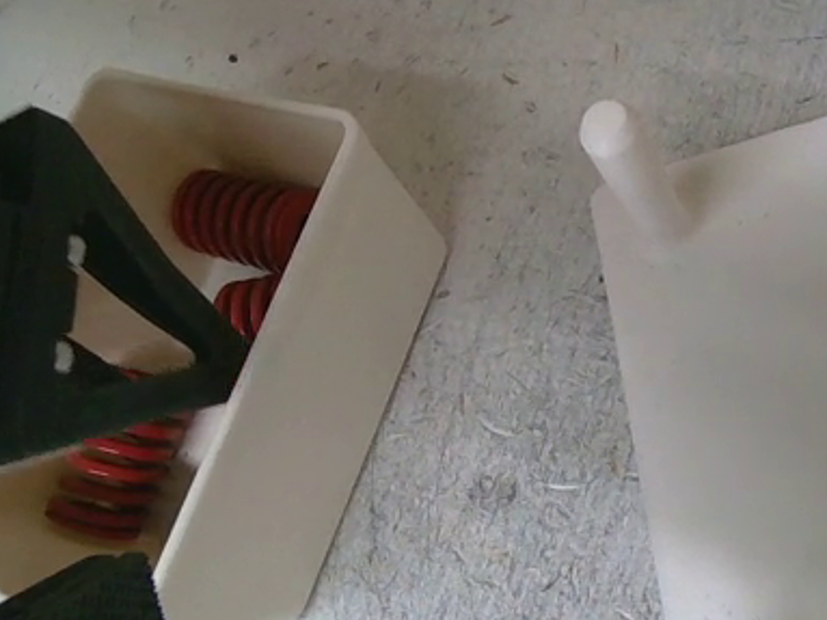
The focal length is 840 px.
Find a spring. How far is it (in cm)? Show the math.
Location: (238, 219)
Endpoints: (229, 260), (249, 181)
Size in the image = √((249 - 229)² + (260 - 181)²) = 81 px
Actual size ≈ 2.7 cm
Distance = focal length · actual size / size in the image = 840 · 2.7 / 81 = 28.0 cm
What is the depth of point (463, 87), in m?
0.293
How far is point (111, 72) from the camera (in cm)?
25.5
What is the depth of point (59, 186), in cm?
15.7
